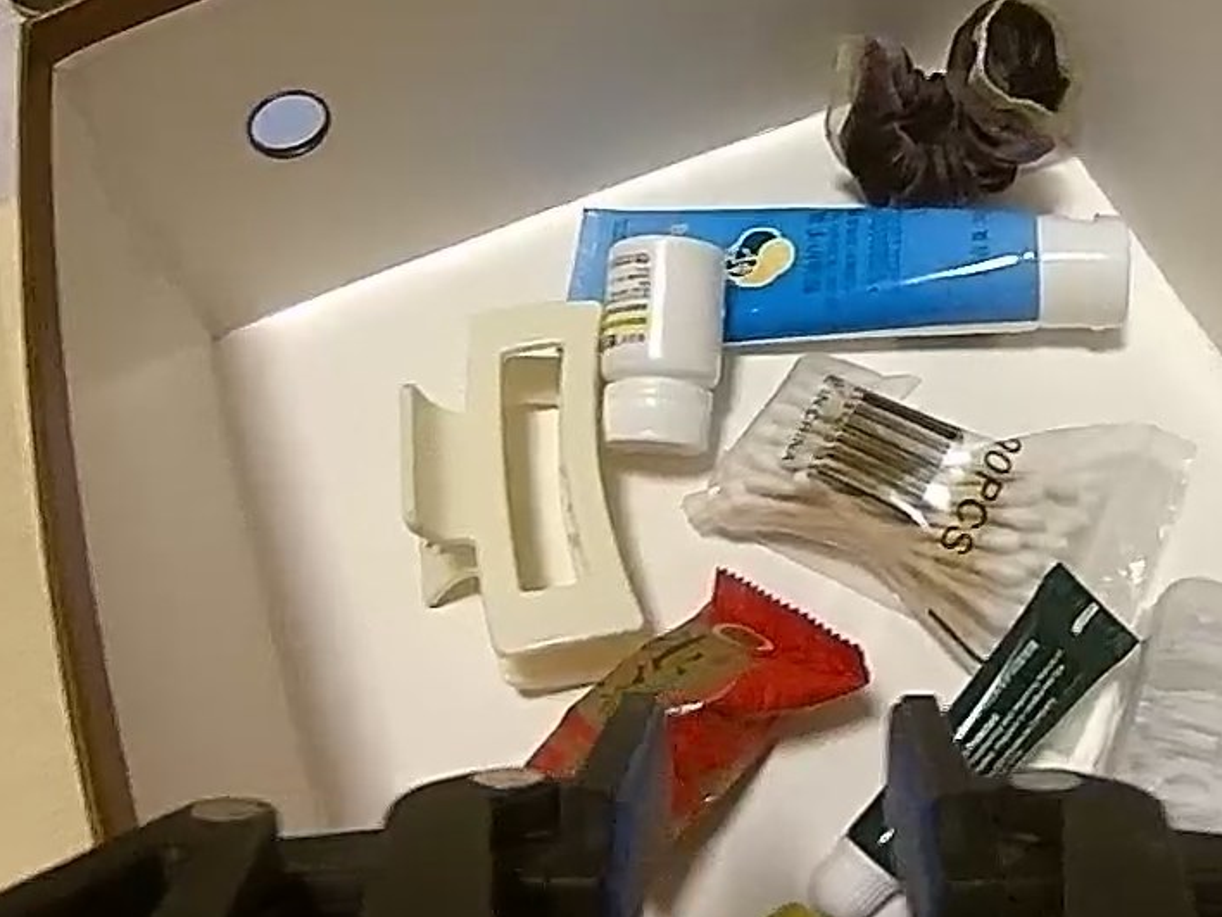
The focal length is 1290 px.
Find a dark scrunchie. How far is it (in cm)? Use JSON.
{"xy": [967, 87], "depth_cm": 29.2}
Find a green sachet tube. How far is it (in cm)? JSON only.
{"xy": [1027, 674], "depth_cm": 24.4}
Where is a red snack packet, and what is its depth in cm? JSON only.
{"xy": [717, 683], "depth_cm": 23.7}
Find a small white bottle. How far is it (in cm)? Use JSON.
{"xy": [660, 346], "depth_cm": 28.2}
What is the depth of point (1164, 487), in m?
0.28
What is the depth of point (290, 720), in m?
0.26
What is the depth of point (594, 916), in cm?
10.1
